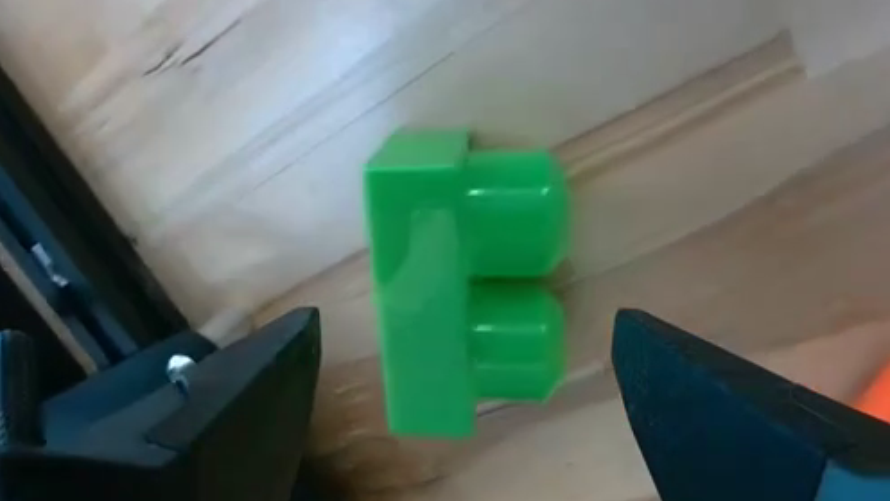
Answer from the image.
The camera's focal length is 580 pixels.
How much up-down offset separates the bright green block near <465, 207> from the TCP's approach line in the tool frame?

2.2 centimetres up

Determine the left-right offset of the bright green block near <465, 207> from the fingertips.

0.2 centimetres left

